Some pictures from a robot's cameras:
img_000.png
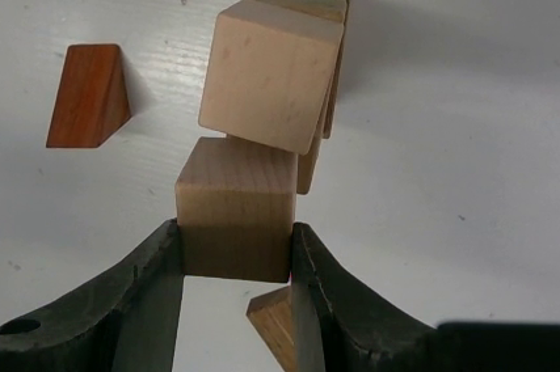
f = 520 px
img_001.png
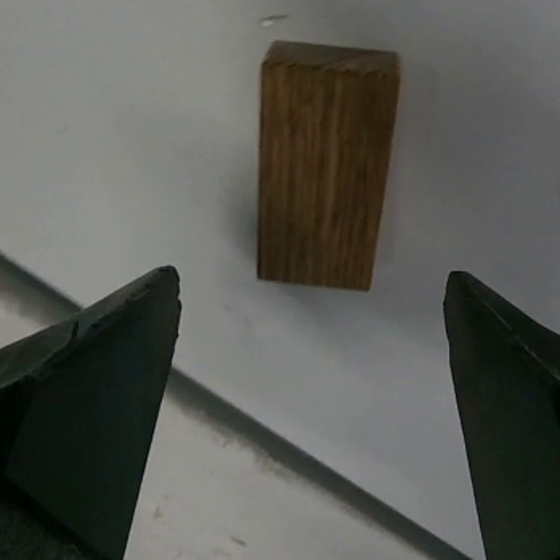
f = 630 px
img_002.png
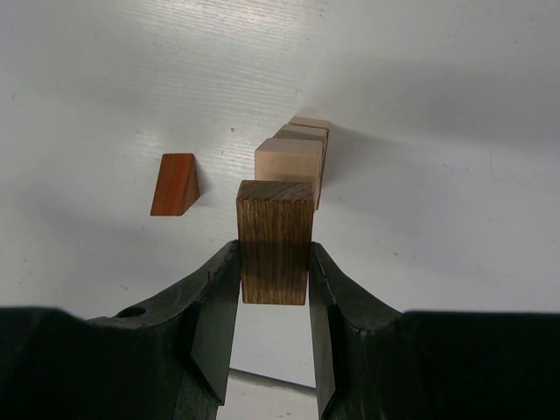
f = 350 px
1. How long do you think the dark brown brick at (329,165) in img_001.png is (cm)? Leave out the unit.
6.0
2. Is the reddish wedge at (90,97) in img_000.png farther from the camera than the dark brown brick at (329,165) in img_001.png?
yes
